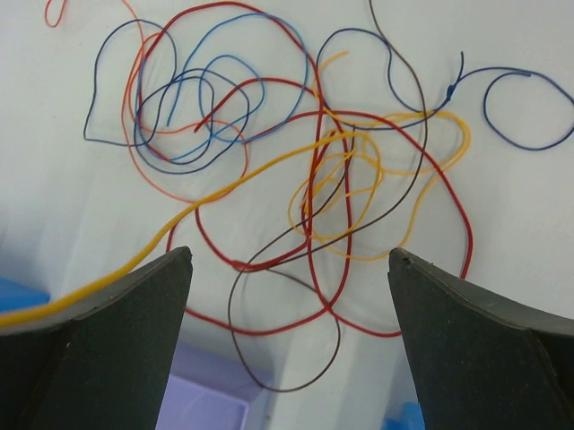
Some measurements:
In which direction and by how much should the end effector translate sideways to align with the purple plastic bin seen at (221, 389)? (Unit: millimeters)
left by 46
what is distance of the purple plastic bin to the camera
(Unit: millimeters) Just the number.
237
